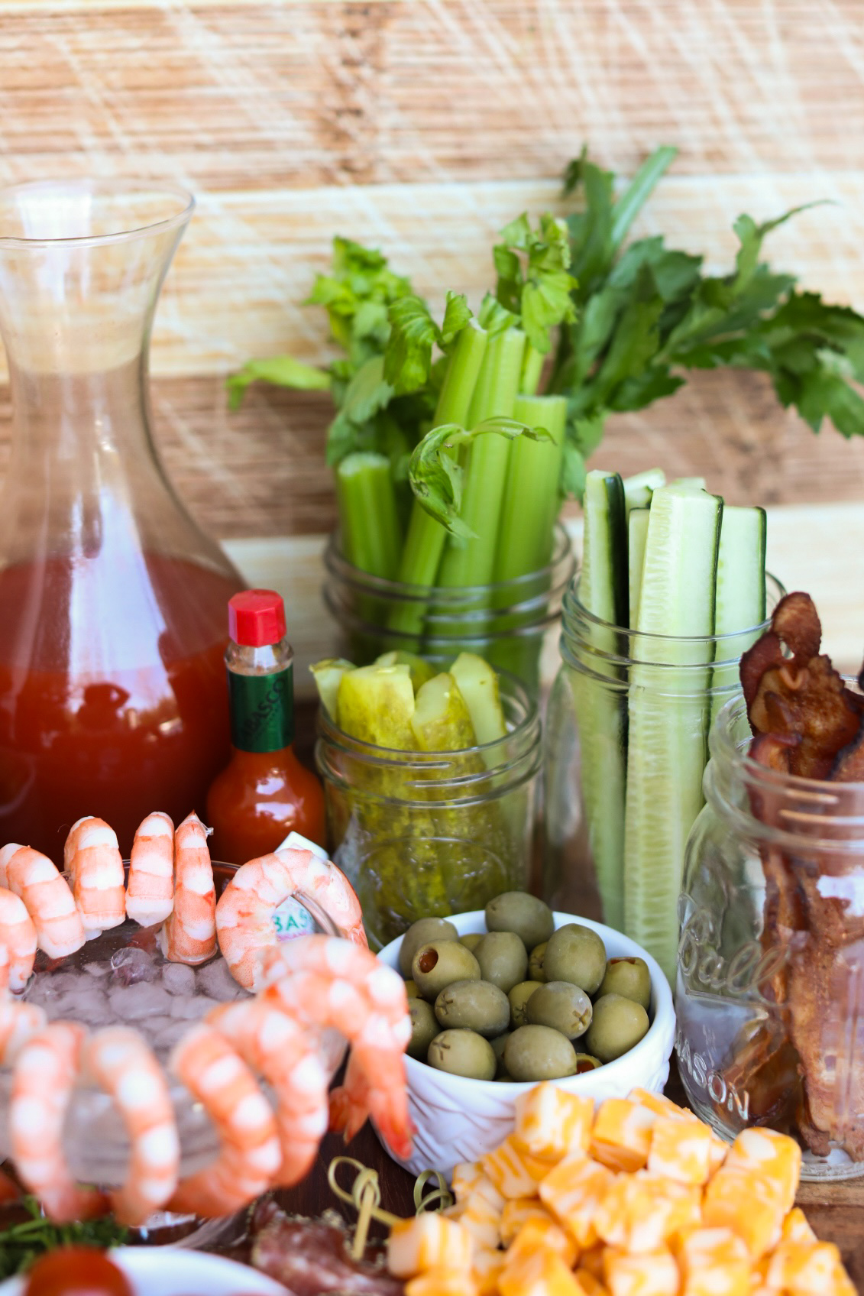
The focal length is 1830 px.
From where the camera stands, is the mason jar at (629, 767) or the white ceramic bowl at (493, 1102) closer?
I'd say the white ceramic bowl.
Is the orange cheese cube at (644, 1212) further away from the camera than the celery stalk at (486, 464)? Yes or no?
no
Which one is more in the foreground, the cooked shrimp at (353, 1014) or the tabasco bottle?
The nearer one is the cooked shrimp.
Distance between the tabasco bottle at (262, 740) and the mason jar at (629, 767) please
Just about 131 mm.
